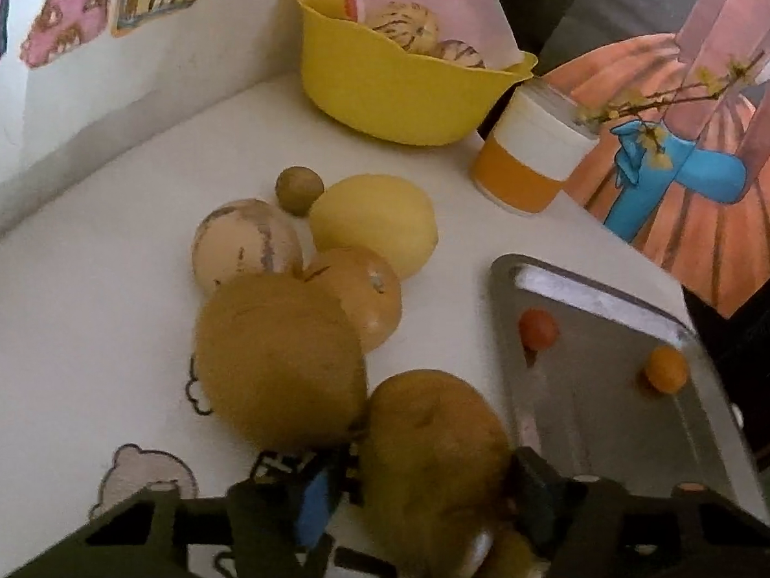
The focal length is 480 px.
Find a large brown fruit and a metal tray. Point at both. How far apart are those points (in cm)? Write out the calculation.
Large brown fruit: at (279, 361), depth ≈ 13.2 cm
Metal tray: at (585, 408), depth ≈ 26.0 cm
Gap across the image ≈ 13.6 cm
Depth gap = 26.0 - 13.2 = 12.8 cm
Distance = √(gap across the image² + depth gap²) = √(13.6² + 12.8²) = 18.7 cm
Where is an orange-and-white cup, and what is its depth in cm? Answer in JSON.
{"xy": [538, 142], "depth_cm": 35.1}
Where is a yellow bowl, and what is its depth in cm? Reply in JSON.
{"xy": [380, 89], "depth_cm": 30.8}
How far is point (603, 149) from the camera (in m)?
0.675
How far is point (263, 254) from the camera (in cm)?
17.5
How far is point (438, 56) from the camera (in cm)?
29.9
